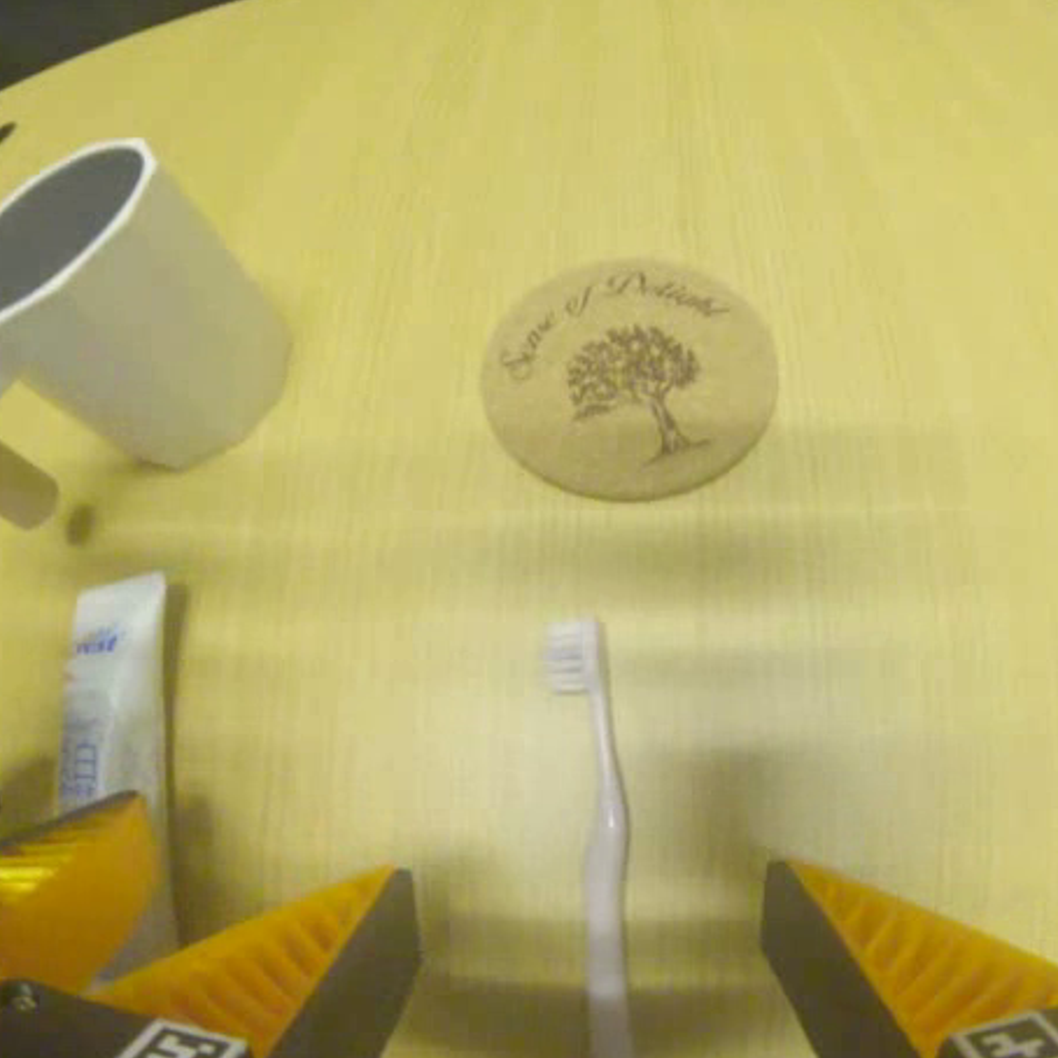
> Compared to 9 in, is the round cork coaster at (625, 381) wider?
No
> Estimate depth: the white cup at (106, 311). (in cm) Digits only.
16.2
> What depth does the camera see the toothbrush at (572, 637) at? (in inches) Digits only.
8.2
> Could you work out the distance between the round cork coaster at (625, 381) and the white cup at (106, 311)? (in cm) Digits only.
15.8
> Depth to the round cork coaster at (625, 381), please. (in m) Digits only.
0.235
